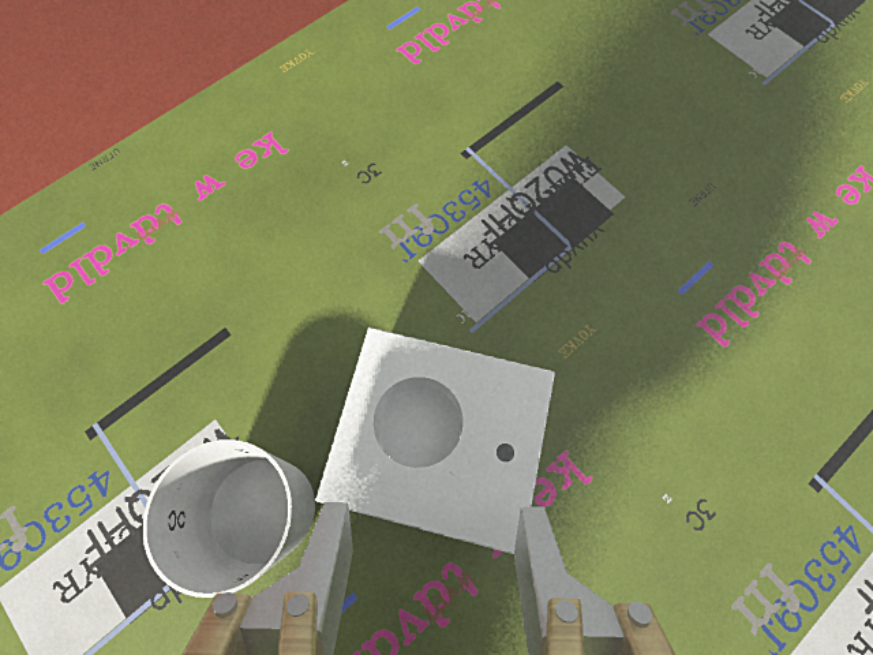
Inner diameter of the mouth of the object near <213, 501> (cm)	4.3 cm
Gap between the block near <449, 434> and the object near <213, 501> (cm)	0.6 cm
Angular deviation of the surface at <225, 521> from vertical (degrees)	90°
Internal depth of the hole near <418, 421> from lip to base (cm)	1.6 cm
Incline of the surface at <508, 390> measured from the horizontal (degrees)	0°
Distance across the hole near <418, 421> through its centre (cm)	3.0 cm
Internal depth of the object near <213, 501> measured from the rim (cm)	3.8 cm
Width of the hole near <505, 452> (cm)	0.6 cm
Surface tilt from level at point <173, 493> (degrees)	85°
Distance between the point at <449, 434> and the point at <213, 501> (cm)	9.4 cm
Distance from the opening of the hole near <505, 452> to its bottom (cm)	1.0 cm
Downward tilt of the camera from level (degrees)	72°
